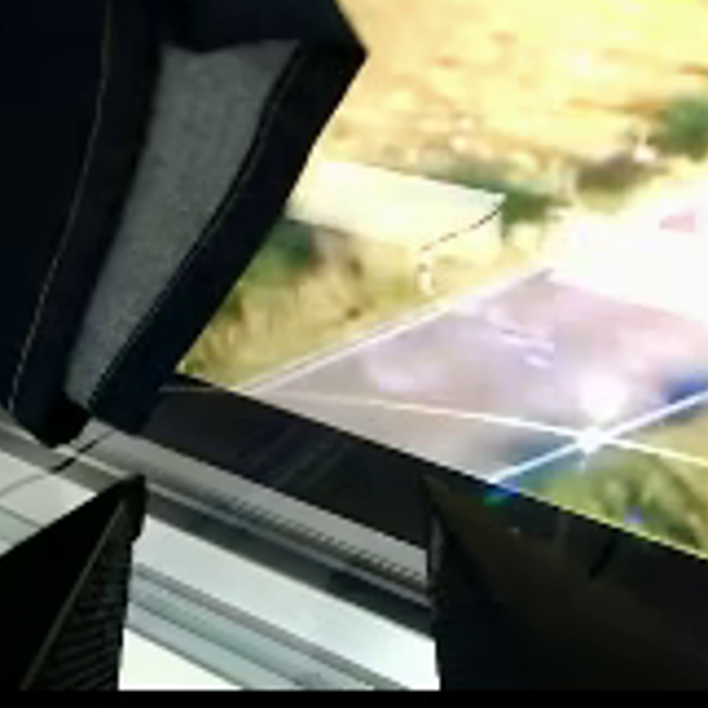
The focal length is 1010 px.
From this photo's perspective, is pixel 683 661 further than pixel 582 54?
No

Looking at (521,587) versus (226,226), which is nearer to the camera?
(521,587)

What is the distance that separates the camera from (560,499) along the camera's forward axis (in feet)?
0.912

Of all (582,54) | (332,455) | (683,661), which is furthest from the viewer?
(332,455)

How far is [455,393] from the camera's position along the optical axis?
0.919 feet

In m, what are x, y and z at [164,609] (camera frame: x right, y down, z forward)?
(-0.074, 0.101, 0.390)

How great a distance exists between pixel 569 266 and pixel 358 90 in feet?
0.221

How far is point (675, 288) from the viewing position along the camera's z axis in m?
0.238

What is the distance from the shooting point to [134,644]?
0.408 m

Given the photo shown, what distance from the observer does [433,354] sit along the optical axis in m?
0.278

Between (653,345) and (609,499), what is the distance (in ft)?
0.154

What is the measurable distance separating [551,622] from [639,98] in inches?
5.63

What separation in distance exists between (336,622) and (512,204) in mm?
168

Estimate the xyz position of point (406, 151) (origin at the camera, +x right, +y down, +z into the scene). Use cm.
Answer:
(1.3, -5.0, 25.5)

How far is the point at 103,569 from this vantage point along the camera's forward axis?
13.7 cm

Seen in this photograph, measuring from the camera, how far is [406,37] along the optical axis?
0.797 feet

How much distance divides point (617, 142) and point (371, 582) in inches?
6.50

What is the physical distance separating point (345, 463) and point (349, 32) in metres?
0.129

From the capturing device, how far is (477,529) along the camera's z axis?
0.144 meters

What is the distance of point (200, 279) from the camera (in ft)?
1.002

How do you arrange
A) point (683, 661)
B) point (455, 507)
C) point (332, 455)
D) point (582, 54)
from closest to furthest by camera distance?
point (683, 661) < point (455, 507) < point (582, 54) < point (332, 455)

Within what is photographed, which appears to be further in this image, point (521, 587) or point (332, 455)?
point (332, 455)

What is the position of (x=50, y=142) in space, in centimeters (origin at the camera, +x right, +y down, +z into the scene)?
(-9.5, -6.7, 31.1)
